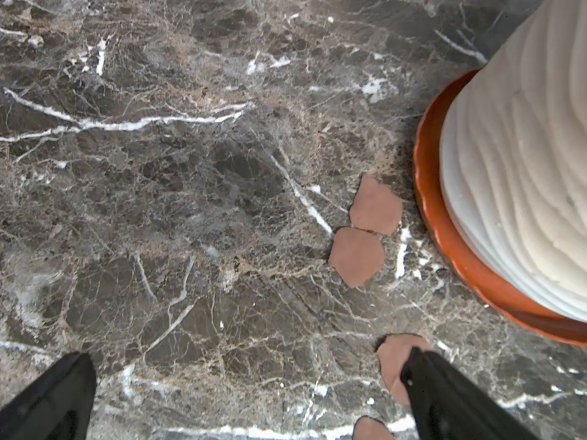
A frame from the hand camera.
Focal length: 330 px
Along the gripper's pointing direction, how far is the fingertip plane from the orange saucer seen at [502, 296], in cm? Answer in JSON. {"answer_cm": 10.8}
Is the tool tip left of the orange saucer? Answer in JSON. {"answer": true}
